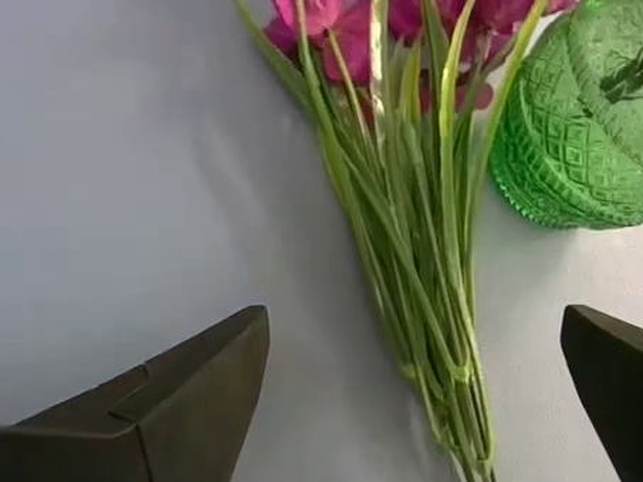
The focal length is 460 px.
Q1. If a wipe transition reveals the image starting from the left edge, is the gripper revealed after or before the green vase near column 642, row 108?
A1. before

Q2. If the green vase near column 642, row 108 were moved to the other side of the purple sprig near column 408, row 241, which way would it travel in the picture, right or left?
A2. left

